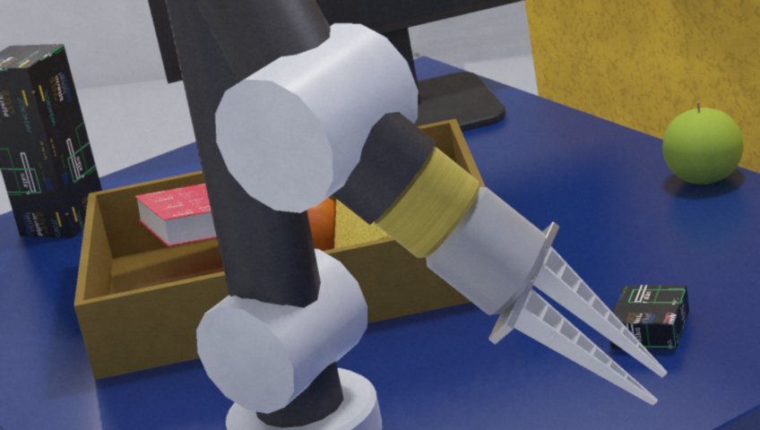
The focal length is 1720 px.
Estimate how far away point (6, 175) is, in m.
1.832
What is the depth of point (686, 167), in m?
1.648
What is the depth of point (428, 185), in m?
1.094
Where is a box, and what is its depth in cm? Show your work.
Position in the image: (44, 142)
Opposite edges: (16, 46), (66, 236)
Span in pixels = √((66 − 16)² + (236 − 46)²) = 196 px
True span ≈ 20.9 cm
Distance from the camera = focal length × true span ÷ span in pixels = 1720 × 20.9 ÷ 196 = 183.4 cm
